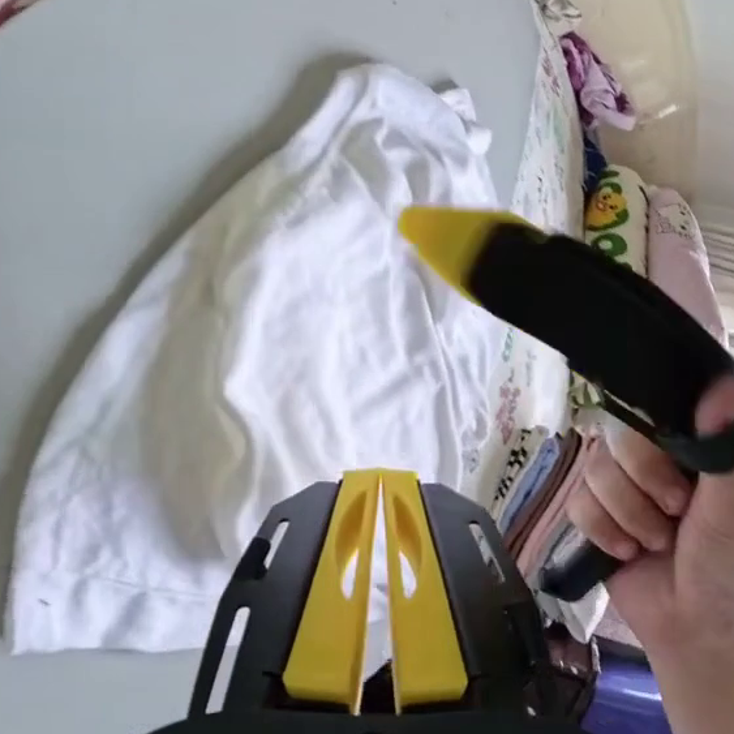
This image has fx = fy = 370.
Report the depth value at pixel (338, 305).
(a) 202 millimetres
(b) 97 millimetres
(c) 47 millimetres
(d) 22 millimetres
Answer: a
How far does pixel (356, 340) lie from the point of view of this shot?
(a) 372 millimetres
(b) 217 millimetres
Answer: b
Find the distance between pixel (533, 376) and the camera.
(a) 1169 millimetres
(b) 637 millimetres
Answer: b
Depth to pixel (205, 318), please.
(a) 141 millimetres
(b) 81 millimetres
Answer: a
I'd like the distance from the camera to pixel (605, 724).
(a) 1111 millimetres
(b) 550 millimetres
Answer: b
